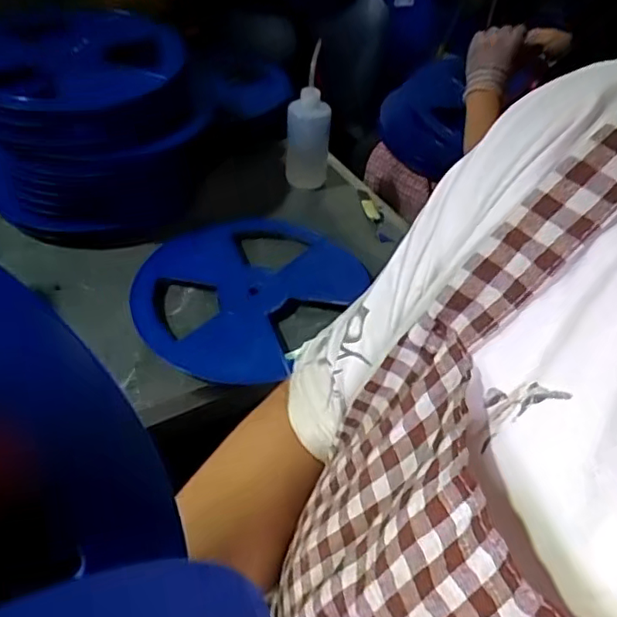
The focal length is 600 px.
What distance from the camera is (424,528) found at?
0.190 meters

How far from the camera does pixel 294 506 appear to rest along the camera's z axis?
313 millimetres

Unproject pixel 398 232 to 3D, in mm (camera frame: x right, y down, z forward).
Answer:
(144, -122, 963)

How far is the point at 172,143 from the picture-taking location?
33.99 inches

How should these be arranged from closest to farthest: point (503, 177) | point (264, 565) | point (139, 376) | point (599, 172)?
point (599, 172) < point (503, 177) < point (264, 565) < point (139, 376)

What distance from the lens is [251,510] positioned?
0.962 ft

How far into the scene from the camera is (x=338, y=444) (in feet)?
0.976

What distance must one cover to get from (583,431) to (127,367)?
64.7 cm

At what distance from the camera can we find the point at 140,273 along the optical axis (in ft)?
2.769

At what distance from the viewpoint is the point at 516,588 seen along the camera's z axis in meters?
0.160

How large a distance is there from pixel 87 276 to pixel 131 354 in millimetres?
163

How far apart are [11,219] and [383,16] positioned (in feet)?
4.524

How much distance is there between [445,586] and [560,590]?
36 millimetres

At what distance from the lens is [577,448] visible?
0.185 metres

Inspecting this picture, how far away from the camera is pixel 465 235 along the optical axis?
250 millimetres

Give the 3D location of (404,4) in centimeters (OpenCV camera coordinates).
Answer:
(36.7, -115.9, 230.0)

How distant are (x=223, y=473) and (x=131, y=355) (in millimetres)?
493

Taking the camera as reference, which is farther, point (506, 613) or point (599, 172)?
point (599, 172)

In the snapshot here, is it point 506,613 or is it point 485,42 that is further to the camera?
point 485,42

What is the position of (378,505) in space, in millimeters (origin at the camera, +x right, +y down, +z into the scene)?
(27, 76, 233)

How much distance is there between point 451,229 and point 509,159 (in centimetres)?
3.7

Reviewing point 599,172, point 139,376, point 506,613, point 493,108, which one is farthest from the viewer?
point 493,108

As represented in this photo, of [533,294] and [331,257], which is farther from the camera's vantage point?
[331,257]
